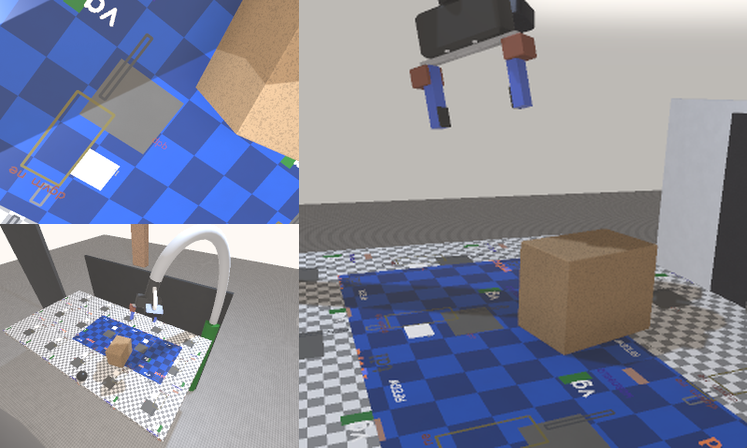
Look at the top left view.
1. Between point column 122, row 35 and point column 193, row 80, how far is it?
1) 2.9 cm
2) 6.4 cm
2
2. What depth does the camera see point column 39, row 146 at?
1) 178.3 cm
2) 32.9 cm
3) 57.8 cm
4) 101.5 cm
2
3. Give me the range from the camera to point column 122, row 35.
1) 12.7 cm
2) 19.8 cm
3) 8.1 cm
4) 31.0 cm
4
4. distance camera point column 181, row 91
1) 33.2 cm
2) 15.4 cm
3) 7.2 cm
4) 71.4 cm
1
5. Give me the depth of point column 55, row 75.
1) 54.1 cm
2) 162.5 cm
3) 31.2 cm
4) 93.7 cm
3
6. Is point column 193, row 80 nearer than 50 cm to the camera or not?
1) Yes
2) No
1
